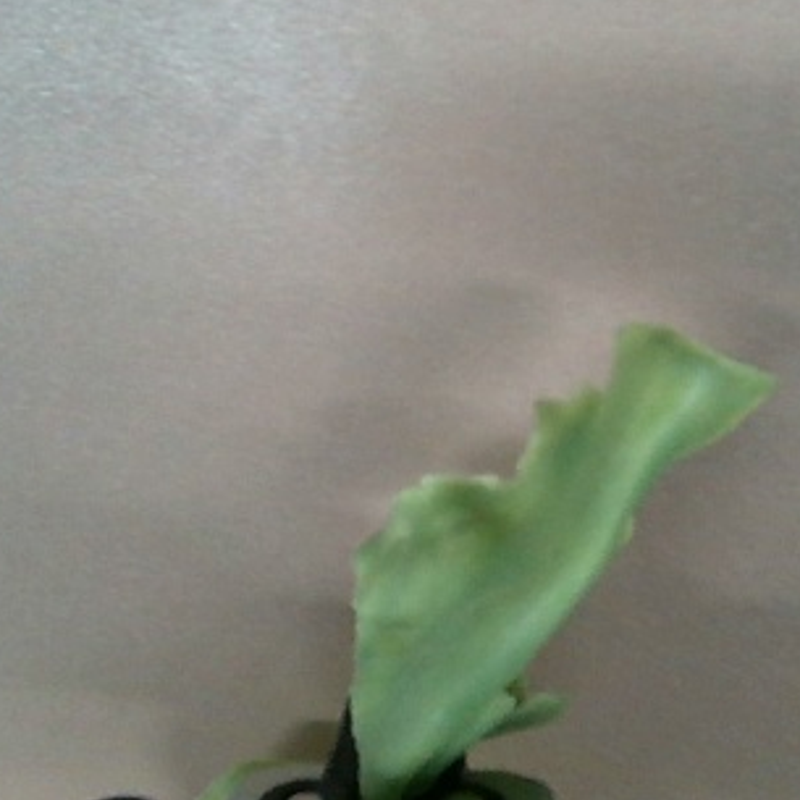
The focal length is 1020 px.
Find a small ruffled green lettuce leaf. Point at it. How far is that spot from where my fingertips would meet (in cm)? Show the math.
Where the fingertips would meet: at (408, 760), depth ≈ 16.4 cm
Small ruffled green lettuce leaf: at (520, 560), depth ≈ 12.7 cm
Ahead = object depth - fingertip depth = 12.7 - 16.4 = -3.7 cm
Right of the fingertips ≈ 1.6 cm
Down from the fingertips ≈ -3.9 cm
Straight-line distance = sqrt(ahead^2 + right^2 + down^2) = sqrt((-3.7)^2 + 1.6^2 + (-3.9)^2) = 5.6 cm
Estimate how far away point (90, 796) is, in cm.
18.6
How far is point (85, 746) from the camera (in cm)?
18.3
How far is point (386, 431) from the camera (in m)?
0.164
